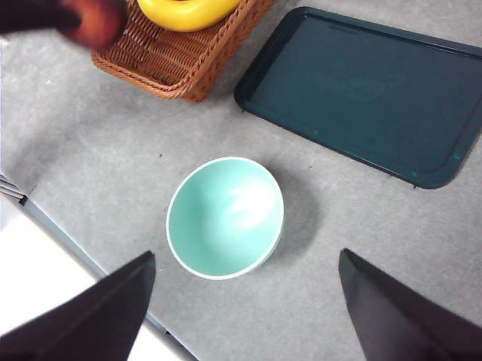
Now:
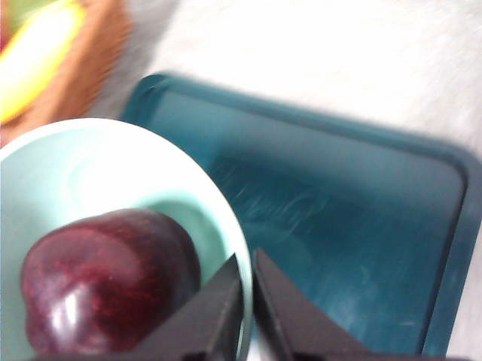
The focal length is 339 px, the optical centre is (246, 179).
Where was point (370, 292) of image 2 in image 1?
[421, 127]
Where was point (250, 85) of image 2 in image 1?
[365, 16]
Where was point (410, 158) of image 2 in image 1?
[462, 59]
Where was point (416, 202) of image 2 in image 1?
[461, 82]
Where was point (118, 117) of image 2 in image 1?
[276, 29]
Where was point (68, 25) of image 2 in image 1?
out of view
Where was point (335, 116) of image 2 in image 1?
[418, 34]
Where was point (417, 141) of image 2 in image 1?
[469, 49]
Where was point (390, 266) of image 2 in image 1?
[437, 115]
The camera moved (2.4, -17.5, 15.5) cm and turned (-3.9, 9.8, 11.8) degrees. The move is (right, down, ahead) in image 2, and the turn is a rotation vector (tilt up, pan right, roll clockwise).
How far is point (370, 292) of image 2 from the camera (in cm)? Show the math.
In image 1: (421, 127)
Lens distortion: small
With the camera's turn undone = (421, 127) rotated by (3.9, -9.8, -11.8) degrees = (340, 80)
Parallax in y = 80 - 292 = -212 px
Pixels from centre = 80 - 179 = -99 px
Depth = (focal length × move down - pixels from centre × move ahead) / parallax = (339 × (-17.5) - (-99) × 15.5) / (-212) = (-5932.5 - (-1534.5)) / (-212) = -4398 / (-212) = 20.7 cm
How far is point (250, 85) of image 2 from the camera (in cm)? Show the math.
In image 1: (365, 16)
Lens distortion: small
With the camera's turn undone = (365, 16) rotated by (3.9, -9.8, -11.8) degrees = (269, -22)
Parallax in y = -22 - 85 = -107 px
Pixels from centre = -22 - 179 = -201 px
Depth = (focal length × move down - pixels from centre × move ahead) / parallax = (339 × (-17.5) - (-201) × 15.5) / (-107) = (-5932.5 - (-3115.5)) / (-107) = -2817 / (-107) = 26.3 cm
